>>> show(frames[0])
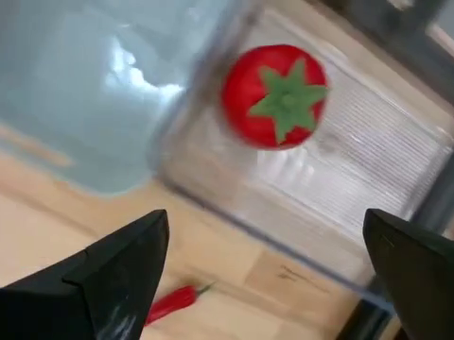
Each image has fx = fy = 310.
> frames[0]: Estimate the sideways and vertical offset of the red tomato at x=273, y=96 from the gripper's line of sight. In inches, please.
right: 0.4 inches, up: 1.4 inches
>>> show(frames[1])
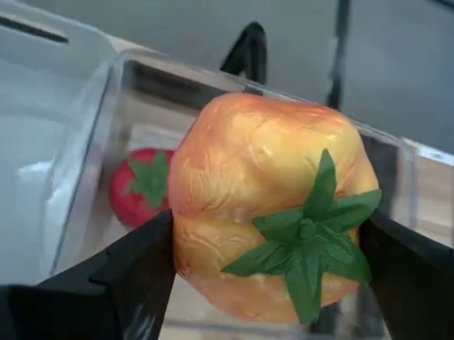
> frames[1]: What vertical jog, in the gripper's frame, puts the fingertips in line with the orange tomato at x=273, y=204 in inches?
up: 0.7 inches
